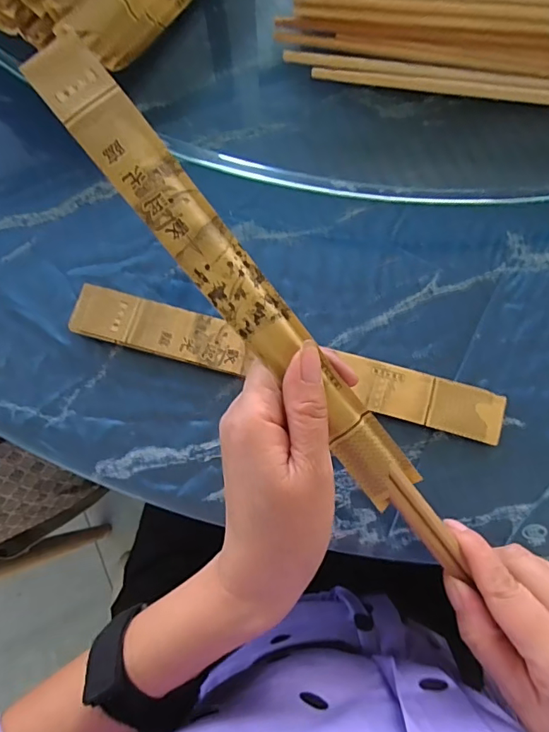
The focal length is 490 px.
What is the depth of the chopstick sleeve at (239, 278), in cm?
23.0
